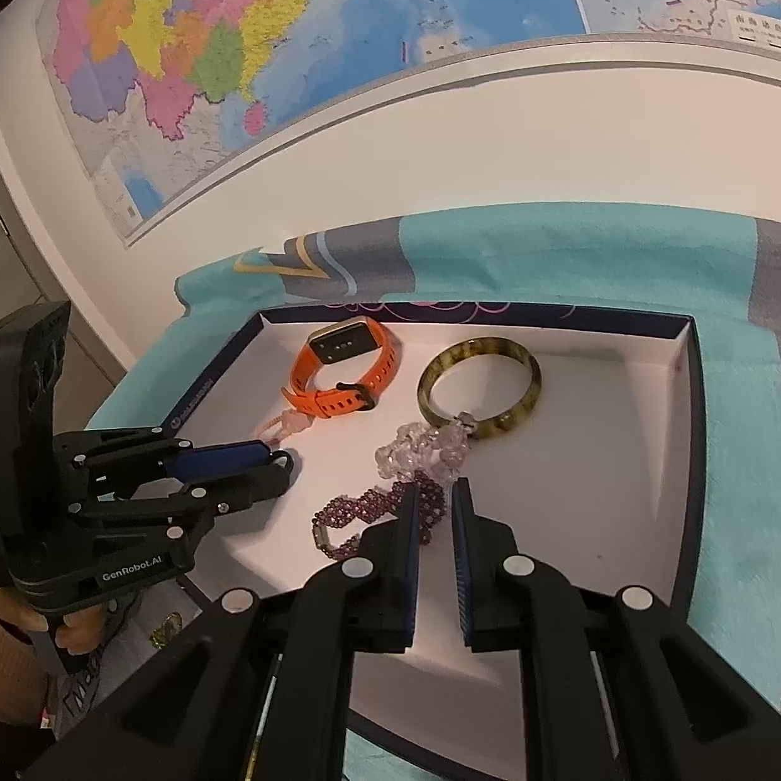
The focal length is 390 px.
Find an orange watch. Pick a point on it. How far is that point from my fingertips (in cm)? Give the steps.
Where the fingertips would meet: pixel (434, 505), depth ≈ 12.9 cm
Orange watch: pixel (357, 336), depth ≈ 23.3 cm
Forward = object depth - fingertip depth = 23.3 - 12.9 = 10.4 cm
Right of the fingertips ≈ -4.7 cm
Down from the fingertips ≈ -7.5 cm
Straight-line distance = √(forward² + right² + down²) = √(10.4² + (-4.7)² + (-7.5)²) = 13.7 cm
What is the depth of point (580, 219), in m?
0.212
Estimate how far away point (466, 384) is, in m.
0.196
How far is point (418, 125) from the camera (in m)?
0.218
